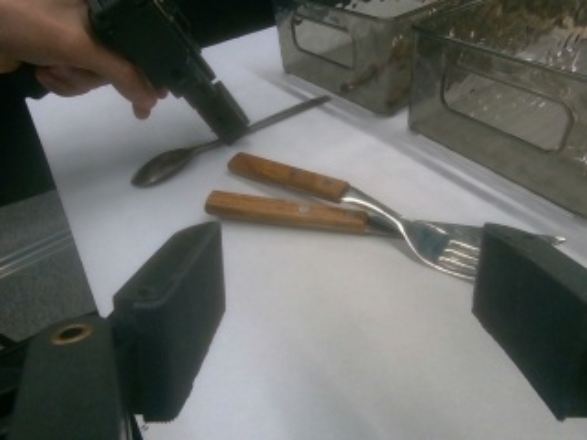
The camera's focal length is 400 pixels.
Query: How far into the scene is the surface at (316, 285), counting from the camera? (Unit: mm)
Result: 208 mm
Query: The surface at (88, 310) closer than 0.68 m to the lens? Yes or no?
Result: no
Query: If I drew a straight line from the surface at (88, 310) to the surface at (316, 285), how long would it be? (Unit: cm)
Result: 103.8 cm
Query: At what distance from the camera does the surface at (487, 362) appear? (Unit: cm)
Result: 16.6 cm
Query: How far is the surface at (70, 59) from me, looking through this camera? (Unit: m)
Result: 0.241 m
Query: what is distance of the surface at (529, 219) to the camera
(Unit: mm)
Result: 223 mm
